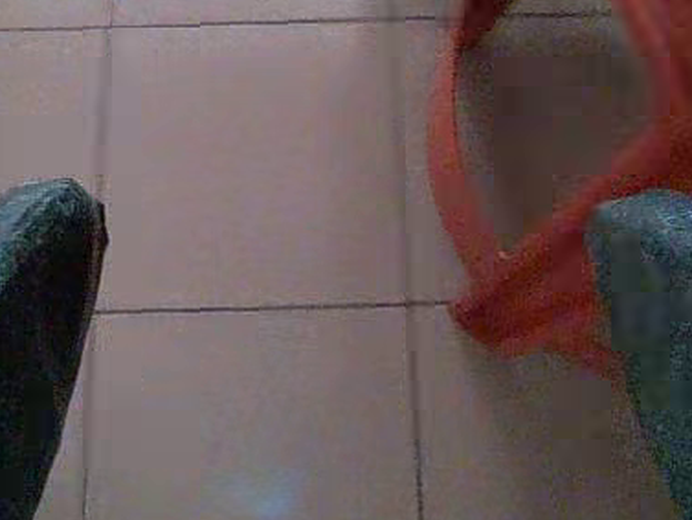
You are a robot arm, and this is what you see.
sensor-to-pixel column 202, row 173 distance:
73.4 centimeters
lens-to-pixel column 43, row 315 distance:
8.0 centimeters
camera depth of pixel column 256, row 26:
77.1 centimeters
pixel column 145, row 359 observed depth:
69.3 centimeters
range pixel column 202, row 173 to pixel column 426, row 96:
24.2 centimeters
